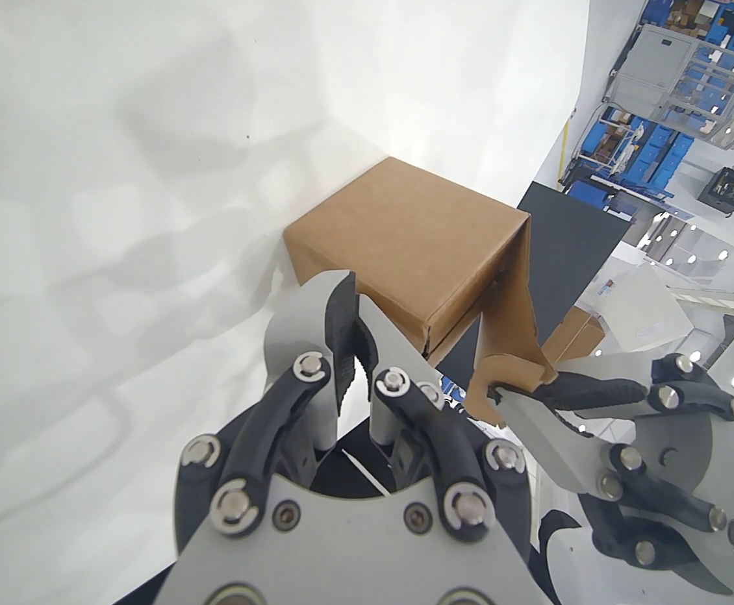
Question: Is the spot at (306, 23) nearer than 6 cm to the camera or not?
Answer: no

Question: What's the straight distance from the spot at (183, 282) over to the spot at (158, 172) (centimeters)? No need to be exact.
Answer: The distance is about 4 cm.

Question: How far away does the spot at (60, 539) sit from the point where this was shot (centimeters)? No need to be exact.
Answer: Its depth is about 13 cm.

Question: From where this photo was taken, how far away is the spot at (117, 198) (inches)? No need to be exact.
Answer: It's roughly 3 in from the lens.

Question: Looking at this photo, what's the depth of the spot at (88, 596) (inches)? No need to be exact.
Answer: The depth is 7 in.

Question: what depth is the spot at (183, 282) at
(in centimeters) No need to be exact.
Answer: 12 cm.

